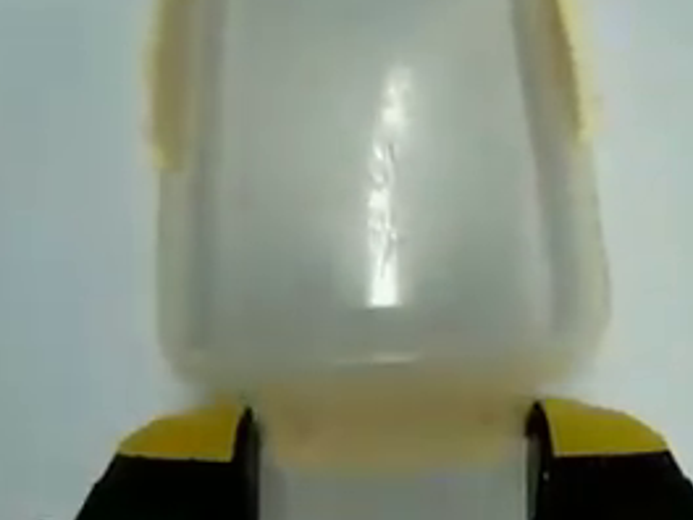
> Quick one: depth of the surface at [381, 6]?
15.1 cm
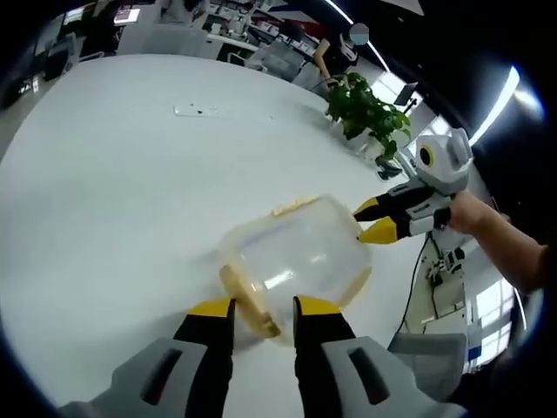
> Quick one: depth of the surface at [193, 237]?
18.6 cm
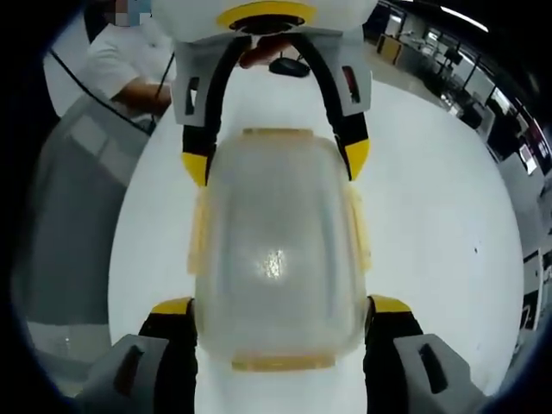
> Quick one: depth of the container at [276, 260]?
11.5 cm
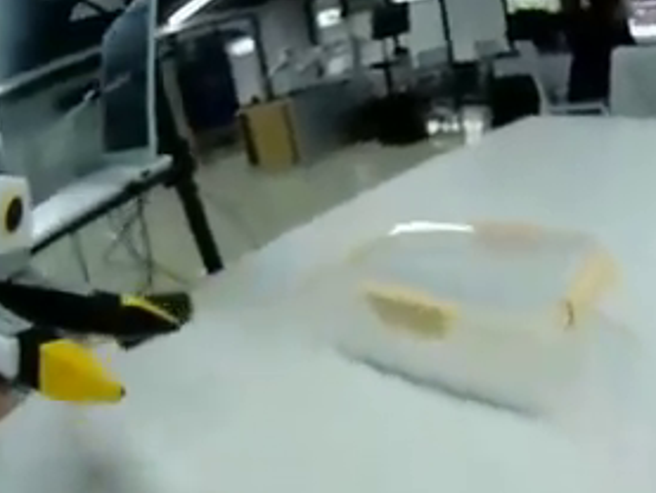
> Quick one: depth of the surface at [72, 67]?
481.1 cm
